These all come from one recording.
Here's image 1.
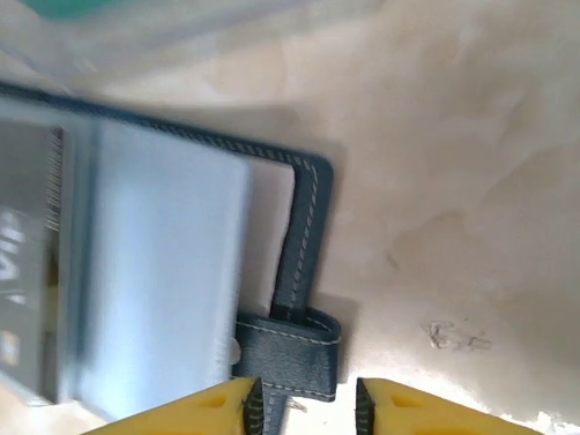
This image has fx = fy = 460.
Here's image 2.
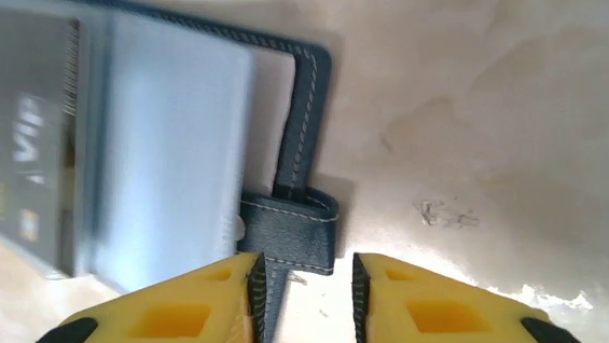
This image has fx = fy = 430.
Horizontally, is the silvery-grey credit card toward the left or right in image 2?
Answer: Left.
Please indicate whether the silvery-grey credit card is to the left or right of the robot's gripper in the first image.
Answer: Left.
